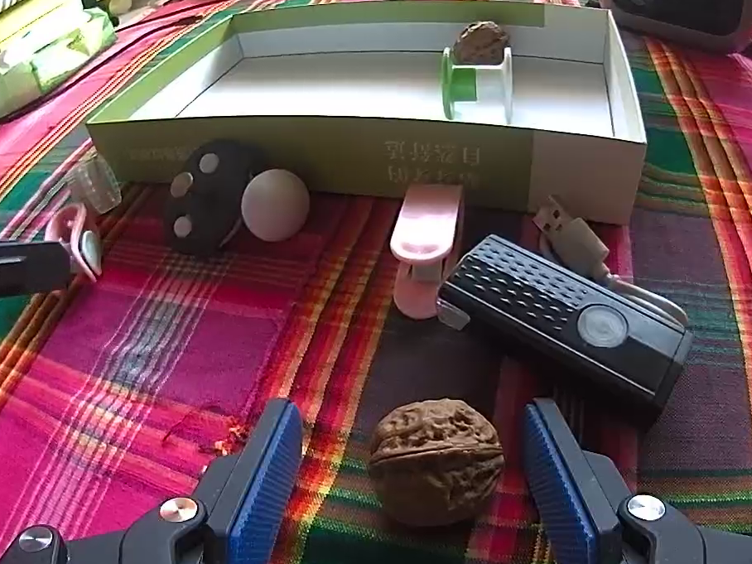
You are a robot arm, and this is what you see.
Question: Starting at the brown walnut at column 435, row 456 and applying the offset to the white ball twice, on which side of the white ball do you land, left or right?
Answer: left

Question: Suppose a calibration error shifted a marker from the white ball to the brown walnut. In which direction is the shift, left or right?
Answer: right

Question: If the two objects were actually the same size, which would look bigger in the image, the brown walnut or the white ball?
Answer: the brown walnut

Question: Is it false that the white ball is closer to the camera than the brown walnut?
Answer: yes

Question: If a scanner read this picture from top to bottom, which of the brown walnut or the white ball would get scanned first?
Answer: the white ball

